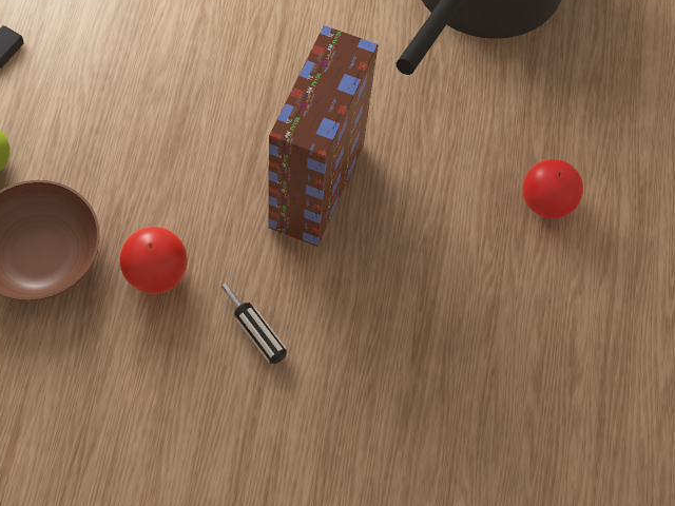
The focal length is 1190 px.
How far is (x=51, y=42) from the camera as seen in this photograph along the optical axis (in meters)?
1.450

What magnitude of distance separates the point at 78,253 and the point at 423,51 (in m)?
0.444

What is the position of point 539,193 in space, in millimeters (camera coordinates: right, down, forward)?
(225, -66, 1337)

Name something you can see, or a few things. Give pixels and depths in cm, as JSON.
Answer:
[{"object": "screwdriver", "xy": [257, 329], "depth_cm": 128.2}, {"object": "box", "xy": [320, 134], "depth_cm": 117.4}, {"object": "plug", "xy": [0, 47], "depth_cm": 142.4}, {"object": "bowl", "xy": [33, 240], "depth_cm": 133.2}]

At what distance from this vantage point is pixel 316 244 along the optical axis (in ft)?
4.415

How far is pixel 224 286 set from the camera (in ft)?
4.295

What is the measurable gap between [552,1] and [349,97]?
15.39 inches

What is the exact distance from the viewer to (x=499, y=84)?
145.7cm

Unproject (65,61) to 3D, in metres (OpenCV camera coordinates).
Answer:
(-0.331, -0.234, 1.439)

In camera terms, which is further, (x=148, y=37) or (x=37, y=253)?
(x=148, y=37)

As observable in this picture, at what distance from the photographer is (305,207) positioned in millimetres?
1276

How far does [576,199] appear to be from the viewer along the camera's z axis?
1.342 m

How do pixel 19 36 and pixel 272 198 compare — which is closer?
pixel 272 198

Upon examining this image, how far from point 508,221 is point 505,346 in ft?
0.503

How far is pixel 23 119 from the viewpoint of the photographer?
140.2 cm

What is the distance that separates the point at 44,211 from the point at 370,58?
1.368 ft

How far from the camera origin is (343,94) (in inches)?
47.04
